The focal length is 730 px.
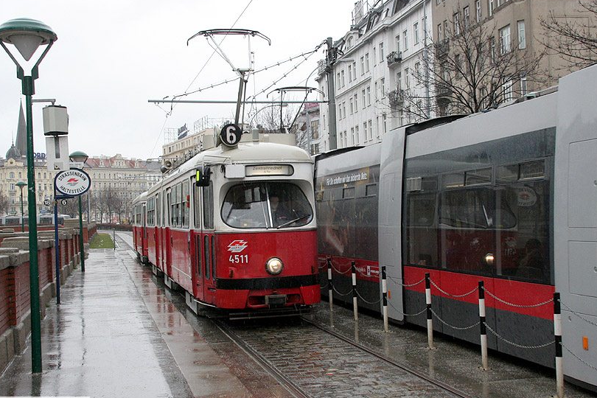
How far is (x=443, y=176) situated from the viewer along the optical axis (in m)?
10.7

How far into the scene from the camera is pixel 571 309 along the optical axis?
24.7ft

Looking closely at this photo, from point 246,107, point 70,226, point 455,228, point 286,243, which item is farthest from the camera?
point 246,107

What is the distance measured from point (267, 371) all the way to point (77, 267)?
2293 cm

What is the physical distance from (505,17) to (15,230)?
27983mm

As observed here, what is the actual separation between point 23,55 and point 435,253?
20.6 feet

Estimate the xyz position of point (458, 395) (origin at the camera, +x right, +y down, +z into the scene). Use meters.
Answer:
(1.69, 2.08, 7.76)

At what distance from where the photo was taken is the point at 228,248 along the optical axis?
40.2 feet

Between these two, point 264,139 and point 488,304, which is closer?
point 488,304

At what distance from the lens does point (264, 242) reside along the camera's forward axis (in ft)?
40.4

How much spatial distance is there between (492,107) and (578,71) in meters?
2.39

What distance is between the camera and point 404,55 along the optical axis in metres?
54.2

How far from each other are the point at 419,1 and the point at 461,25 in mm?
26649

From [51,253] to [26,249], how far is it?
5.00 meters

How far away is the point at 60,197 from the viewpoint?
58.0 ft

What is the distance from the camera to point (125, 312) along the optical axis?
1548cm

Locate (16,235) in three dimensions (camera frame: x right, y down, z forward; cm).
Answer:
(-923, 119, 2407)

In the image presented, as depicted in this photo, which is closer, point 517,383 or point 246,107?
point 517,383

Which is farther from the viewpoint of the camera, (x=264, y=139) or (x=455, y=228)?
(x=264, y=139)

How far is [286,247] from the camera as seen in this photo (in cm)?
1242

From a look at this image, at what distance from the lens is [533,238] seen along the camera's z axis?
8.35 metres

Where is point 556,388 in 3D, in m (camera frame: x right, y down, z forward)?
(2.69, 1.97, 7.63)

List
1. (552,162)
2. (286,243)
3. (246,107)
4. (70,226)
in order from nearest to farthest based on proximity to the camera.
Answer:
(552,162), (286,243), (70,226), (246,107)
